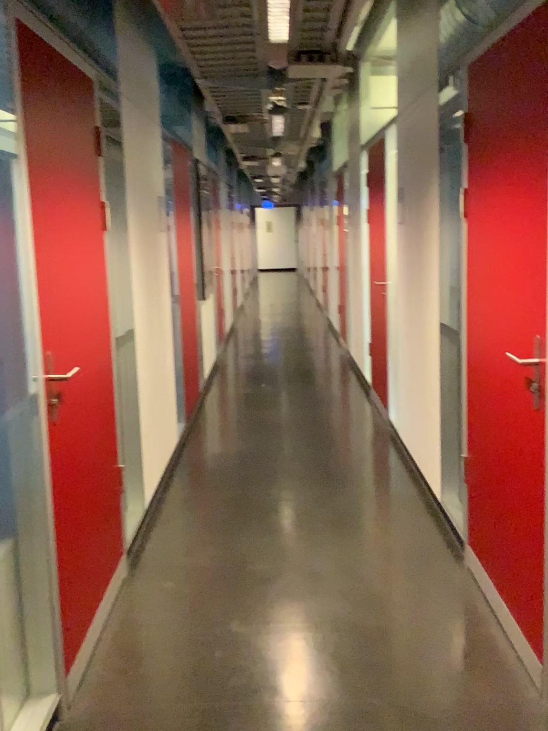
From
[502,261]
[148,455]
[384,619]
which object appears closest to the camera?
[502,261]

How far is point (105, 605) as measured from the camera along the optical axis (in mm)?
3032

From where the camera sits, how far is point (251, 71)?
13.7 feet

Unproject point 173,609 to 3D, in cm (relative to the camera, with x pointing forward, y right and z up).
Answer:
(305, -40, -96)

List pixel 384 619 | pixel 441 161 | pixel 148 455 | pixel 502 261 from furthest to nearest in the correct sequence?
pixel 148 455 → pixel 441 161 → pixel 384 619 → pixel 502 261

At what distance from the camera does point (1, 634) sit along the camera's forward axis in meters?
2.18

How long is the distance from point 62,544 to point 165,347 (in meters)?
2.47

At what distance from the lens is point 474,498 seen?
3085mm

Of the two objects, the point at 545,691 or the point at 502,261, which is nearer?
the point at 545,691

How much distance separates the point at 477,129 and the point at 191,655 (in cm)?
217

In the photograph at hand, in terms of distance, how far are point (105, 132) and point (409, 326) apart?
192 cm

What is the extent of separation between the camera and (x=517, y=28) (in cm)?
233

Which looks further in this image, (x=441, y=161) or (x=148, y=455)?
(x=148, y=455)

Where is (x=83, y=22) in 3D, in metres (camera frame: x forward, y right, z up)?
(3.39, -0.87, 1.57)

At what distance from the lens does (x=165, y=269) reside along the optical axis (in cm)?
490

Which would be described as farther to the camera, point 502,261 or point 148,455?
point 148,455

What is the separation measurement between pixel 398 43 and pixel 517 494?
296 cm

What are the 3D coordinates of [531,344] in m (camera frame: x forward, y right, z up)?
(2.32, 0.78, 0.07)

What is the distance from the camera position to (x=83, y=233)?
2757 millimetres

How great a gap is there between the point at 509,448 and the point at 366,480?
6.11 ft

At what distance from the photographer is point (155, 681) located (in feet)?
8.46

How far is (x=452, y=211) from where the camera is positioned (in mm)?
3222

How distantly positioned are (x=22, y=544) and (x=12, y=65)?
4.56ft
